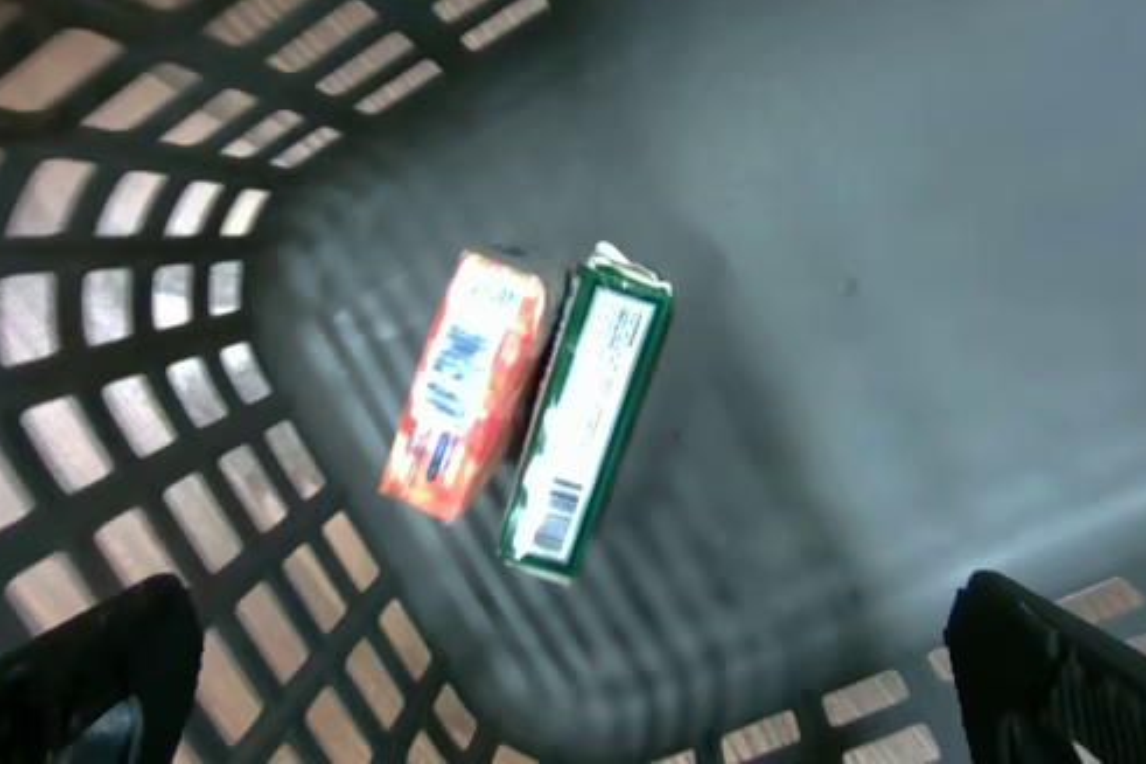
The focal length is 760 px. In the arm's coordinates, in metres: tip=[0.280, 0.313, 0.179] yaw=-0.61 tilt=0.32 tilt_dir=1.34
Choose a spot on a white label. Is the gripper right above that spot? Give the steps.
White label: at (580, 421)
Where the gripper would land: (628, 399)
Error right in the image ≈ -0.014 m
Error up in the image ≈ -0.006 m
Image right, in the arm's axes = (cos(yaw), sin(yaw)) = (cos(-0.61), sin(-0.61)) = (0.820, -0.573)
Image up, in the arm's axes = (-sin(yaw), cos(yaw)) = (0.573, 0.820)
Move = error right × image right + error up × image up = -0.014 × (0.820, -0.573) + (-0.006) × (0.573, 0.820) = (-0.015, 0.003) m
Target = tip + move = (0.280, 0.313) + (-0.015, 0.003) = (0.265, 0.316) m
Length of the move = √((-0.015)² + 0.003²) = 0.015 m
Lined up (within 0.02 m)? 0.015 < 0.02, so yes
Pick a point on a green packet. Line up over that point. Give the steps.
Green packet: at (615, 316)
Where the gripper would land: (628, 399)
Error right in the image ≈ -0.004 m
Error up in the image ≈ 0.024 m
Image right, in the arm's axes = (cos(yaw), sin(yaw)) = (cos(-0.61), sin(-0.61)) = (0.820, -0.573)
Image up, in the arm's axes = (-sin(yaw), cos(yaw)) = (0.573, 0.820)
Move = error right × image right + error up × image up = -0.004 × (0.820, -0.573) + 0.024 × (0.573, 0.820) = (0.010, 0.022) m
Target = tip + move = (0.280, 0.313) + (0.010, 0.022) = (0.290, 0.335) m
Length of the move = √(0.010² + 0.022²) = 0.024 m
Already lined up (within 0.02 m)? 0.024 ≥ 0.02, so no
